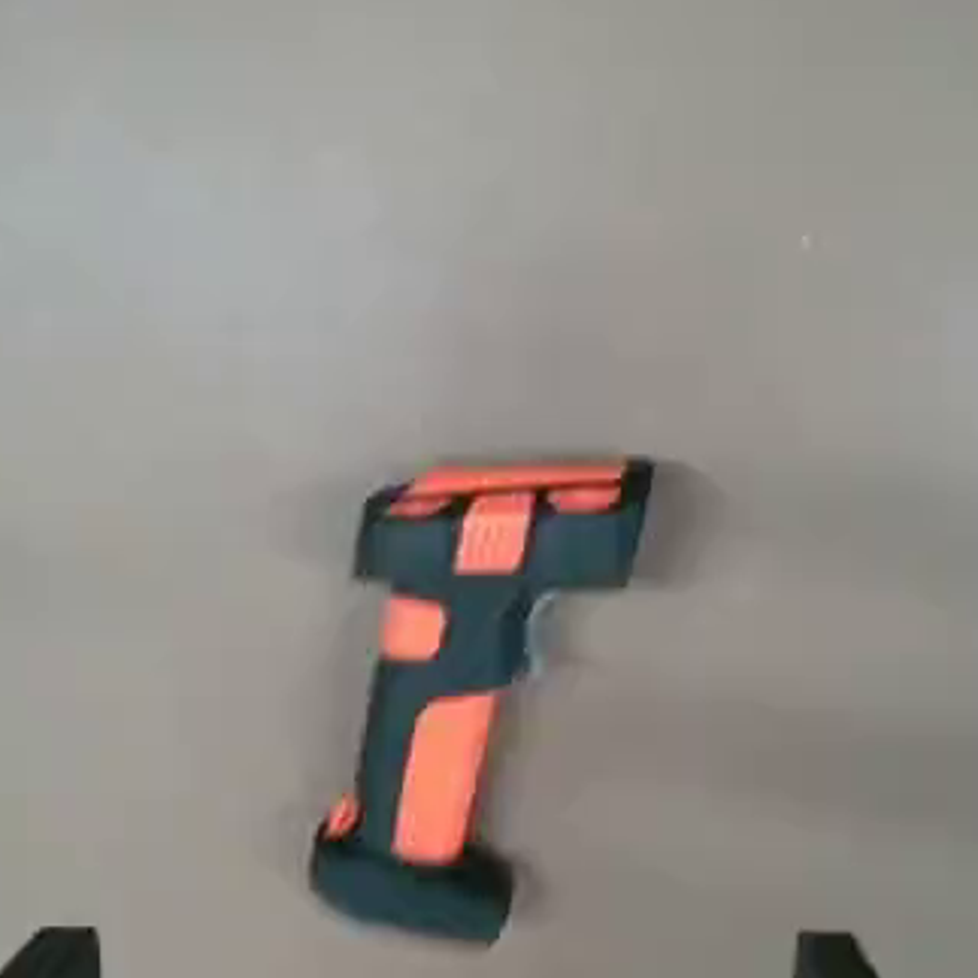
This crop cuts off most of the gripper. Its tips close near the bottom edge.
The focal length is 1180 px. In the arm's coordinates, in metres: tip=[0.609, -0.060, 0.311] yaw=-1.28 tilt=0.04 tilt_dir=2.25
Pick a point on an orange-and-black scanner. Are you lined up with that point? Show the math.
Orange-and-black scanner: pixel (455, 737)
Where the gripper would land: (536, 603)
Error right in the image ≈ -0.030 m
Error up in the image ≈ -0.053 m
Image right, in the arm's axes = (cos(yaw), sin(yaw)) = (cos(-1.28), sin(-1.28)) = (0.287, -0.958)
Image up, in the arm's axes = (-sin(yaw), cos(yaw)) = (0.958, 0.287)
Move = error right · image right + error up · image up = -0.030 · (0.287, -0.958) + (-0.053) · (0.958, 0.287) = (-0.059, 0.014) m
New position = tip + move = (0.609, -0.060) + (-0.059, 0.014) = (0.550, -0.046) m
Length of the move = √((-0.059)² + 0.014²) = 0.061 m
Lined up (within 0.02 m)? 0.061 ≥ 0.02, so no
